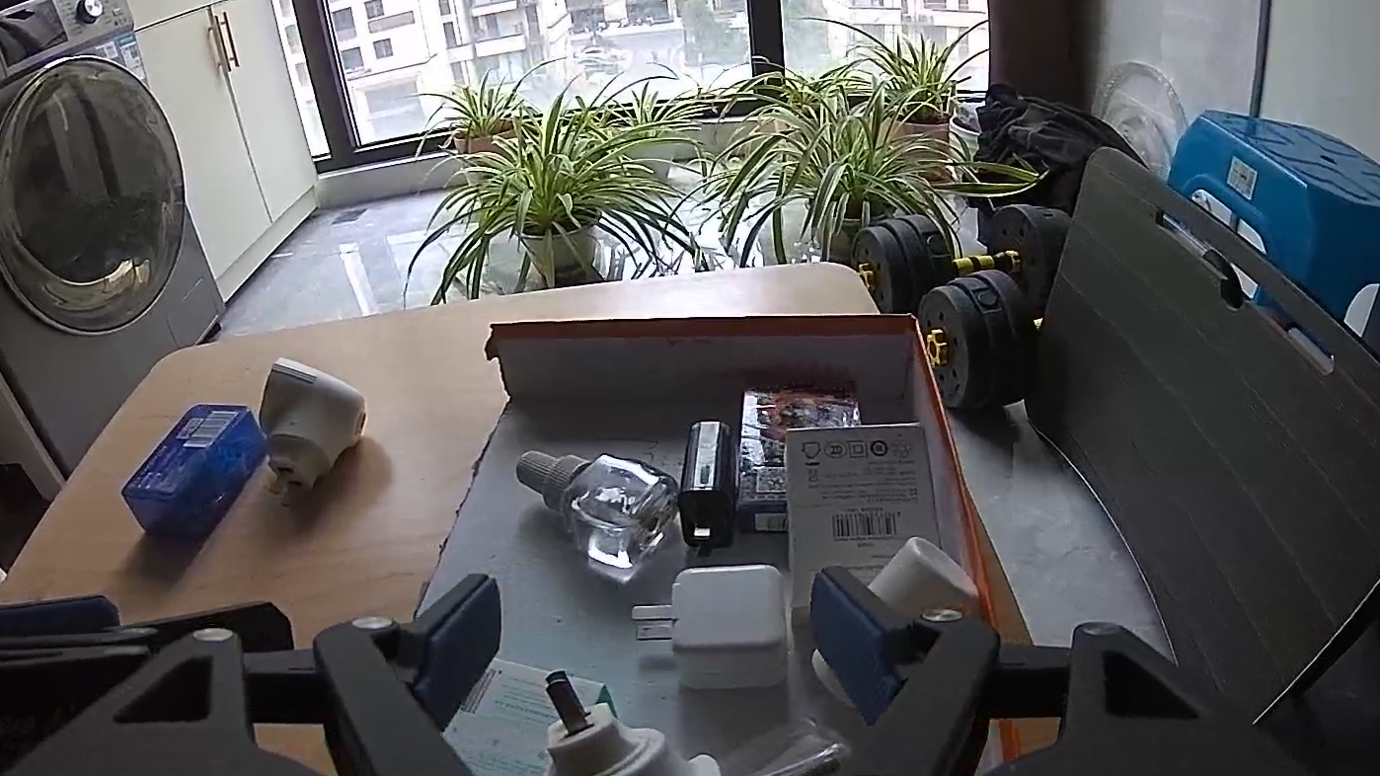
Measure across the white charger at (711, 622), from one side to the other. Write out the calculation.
Actual size ≈ 4.6 cm
Edges: (709, 566), (714, 689)
Size in the image = √((714 − 709)² + (689 − 566)²) = 123 px
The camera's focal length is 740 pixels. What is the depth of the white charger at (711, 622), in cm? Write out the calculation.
Distance = focal length × actual size ÷ size in the image = 740 × 4.6 ÷ 123 = 27.7 cm
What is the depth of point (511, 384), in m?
0.41
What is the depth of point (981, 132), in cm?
126.2
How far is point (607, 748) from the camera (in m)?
0.19
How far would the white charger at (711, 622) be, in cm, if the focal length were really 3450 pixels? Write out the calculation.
Distance = focal length × actual size ÷ size in the image = 3450 × 4.6 ÷ 123 = 129.0 cm
